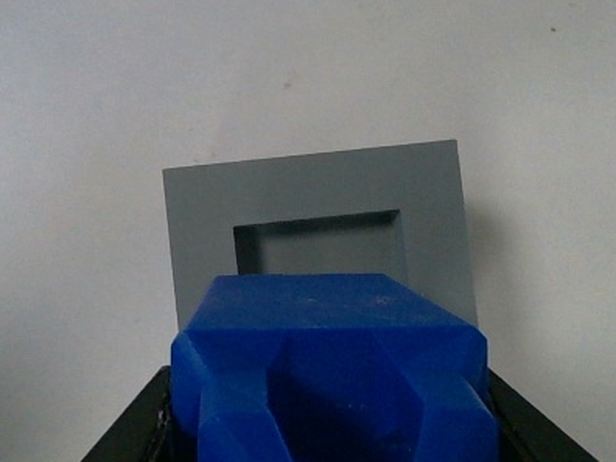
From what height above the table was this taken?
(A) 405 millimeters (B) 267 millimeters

B

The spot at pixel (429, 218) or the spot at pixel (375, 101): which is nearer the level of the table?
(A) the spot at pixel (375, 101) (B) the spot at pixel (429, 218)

A

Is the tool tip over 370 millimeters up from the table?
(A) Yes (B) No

B

